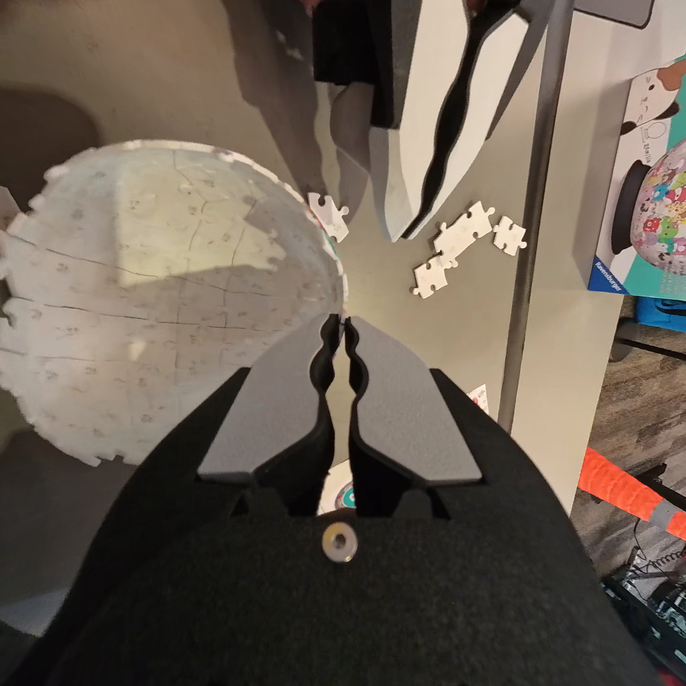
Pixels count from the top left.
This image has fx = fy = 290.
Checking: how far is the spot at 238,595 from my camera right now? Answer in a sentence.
Seen from the camera, the spot at 238,595 lies at a depth of 4 cm.
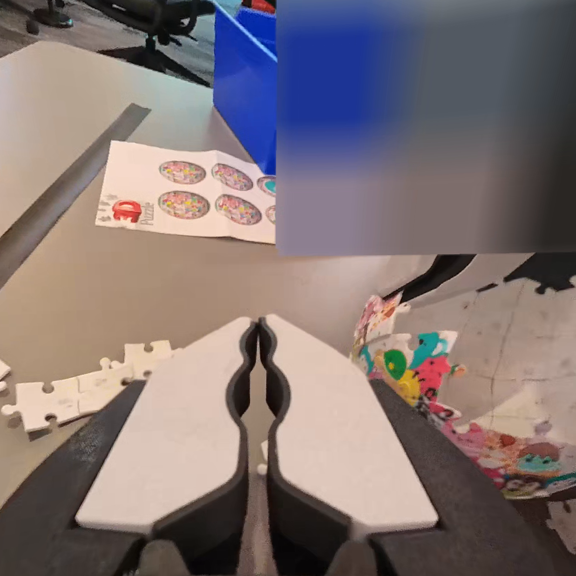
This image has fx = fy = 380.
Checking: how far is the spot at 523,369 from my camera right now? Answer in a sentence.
Seen from the camera, the spot at 523,369 lies at a depth of 23 cm.
